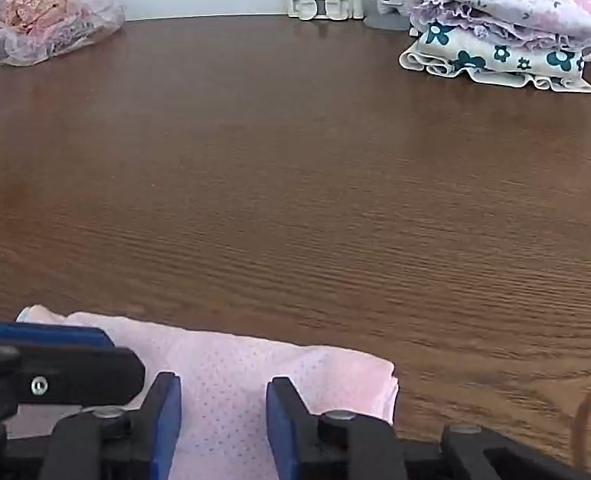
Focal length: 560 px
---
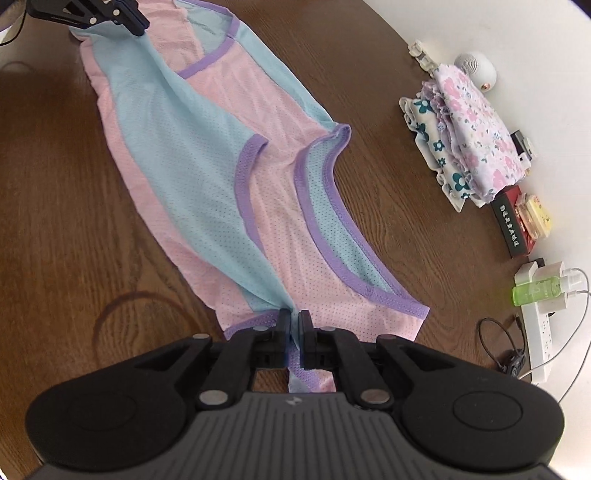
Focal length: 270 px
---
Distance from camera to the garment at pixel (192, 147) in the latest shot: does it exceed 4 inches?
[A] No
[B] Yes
[B] Yes
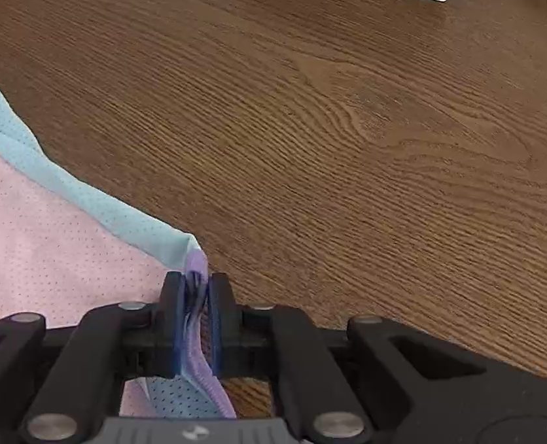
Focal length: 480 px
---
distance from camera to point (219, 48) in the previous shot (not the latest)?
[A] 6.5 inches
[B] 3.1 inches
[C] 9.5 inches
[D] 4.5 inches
[C] 9.5 inches
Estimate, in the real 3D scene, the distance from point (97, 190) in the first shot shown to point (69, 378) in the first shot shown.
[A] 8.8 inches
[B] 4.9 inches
[A] 8.8 inches
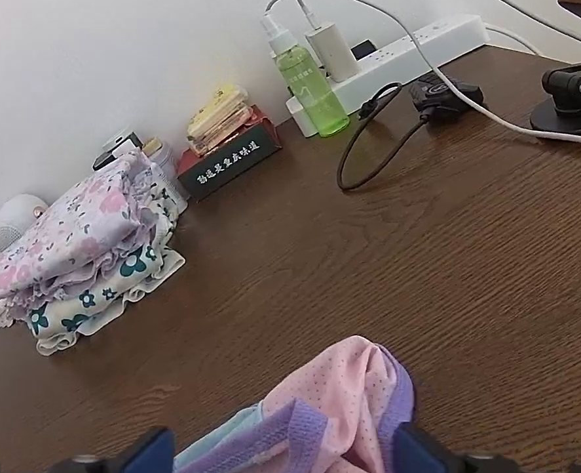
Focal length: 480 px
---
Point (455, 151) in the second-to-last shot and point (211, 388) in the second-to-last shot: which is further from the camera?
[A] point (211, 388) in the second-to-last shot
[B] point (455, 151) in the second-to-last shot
[B] point (455, 151) in the second-to-last shot
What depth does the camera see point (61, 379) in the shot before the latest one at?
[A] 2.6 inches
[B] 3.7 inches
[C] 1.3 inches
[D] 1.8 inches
[A] 2.6 inches
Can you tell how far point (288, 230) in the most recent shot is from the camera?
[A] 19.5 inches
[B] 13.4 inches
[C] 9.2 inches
[B] 13.4 inches
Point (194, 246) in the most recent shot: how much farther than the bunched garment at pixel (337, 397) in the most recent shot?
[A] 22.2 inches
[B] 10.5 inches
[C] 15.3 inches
[B] 10.5 inches
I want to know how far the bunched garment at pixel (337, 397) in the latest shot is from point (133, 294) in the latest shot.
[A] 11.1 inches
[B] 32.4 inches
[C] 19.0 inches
[A] 11.1 inches
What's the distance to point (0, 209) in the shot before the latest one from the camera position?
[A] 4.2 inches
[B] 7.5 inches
[B] 7.5 inches
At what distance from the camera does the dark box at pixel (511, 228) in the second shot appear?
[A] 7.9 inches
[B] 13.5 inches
[B] 13.5 inches
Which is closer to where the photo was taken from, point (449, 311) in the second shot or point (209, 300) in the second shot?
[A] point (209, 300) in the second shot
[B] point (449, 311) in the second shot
[A] point (209, 300) in the second shot
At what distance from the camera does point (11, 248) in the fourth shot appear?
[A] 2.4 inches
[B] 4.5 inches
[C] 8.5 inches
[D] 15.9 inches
[D] 15.9 inches
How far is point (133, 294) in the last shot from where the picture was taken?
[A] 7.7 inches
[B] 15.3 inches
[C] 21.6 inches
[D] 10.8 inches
[B] 15.3 inches
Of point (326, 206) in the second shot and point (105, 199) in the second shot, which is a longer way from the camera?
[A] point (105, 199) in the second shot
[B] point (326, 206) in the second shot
[B] point (326, 206) in the second shot
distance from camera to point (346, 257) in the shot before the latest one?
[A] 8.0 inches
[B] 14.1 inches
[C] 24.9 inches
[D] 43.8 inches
[A] 8.0 inches
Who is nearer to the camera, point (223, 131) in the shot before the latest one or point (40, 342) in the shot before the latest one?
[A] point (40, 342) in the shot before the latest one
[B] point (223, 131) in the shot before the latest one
[A] point (40, 342) in the shot before the latest one
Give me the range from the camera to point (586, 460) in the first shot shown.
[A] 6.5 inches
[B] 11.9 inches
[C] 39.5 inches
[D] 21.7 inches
[A] 6.5 inches
